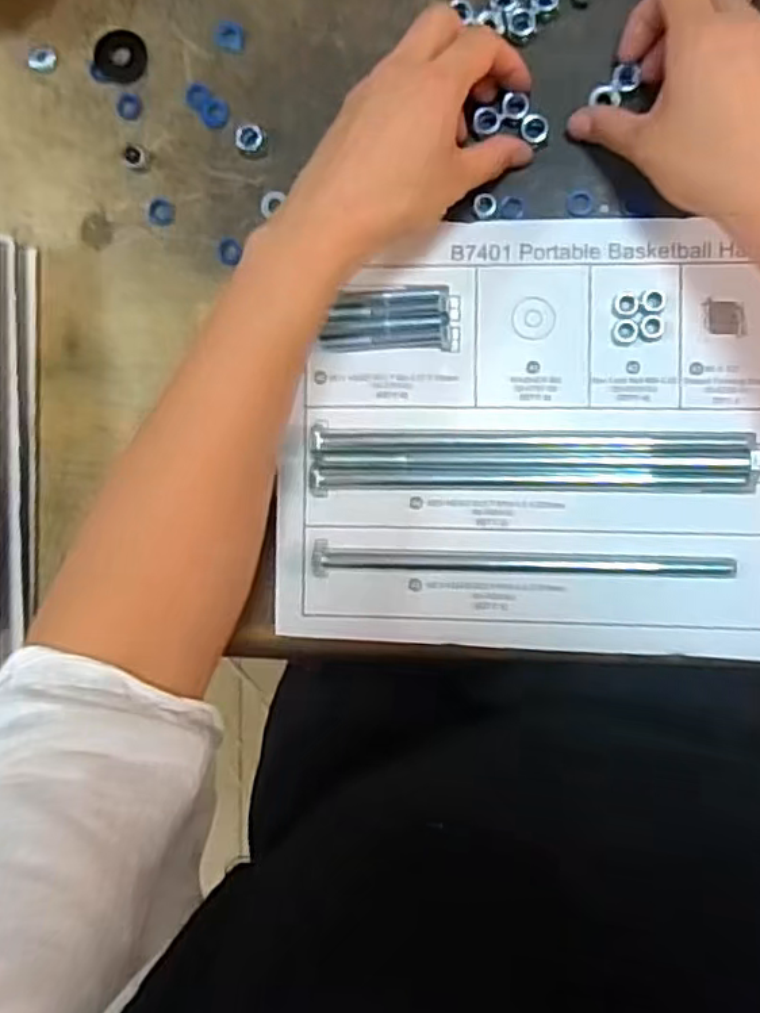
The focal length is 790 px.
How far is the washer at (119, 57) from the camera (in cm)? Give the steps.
Endpoints: (121, 28), (121, 86)
Physical size ≈ 3.3 cm
Size in the image = 86 - 28 = 58 px
Depth = focal length · physical size / size in the image = 790 · 3.3 / 58 = 44.9 cm
